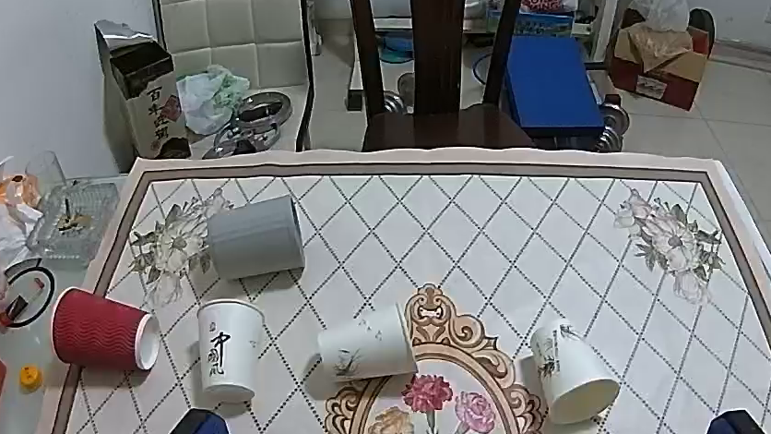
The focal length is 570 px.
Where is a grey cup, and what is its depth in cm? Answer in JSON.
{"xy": [258, 238], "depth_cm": 60.2}
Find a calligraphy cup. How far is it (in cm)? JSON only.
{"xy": [232, 326], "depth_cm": 53.4}
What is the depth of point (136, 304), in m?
0.613
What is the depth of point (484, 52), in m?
2.249
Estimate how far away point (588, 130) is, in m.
1.792
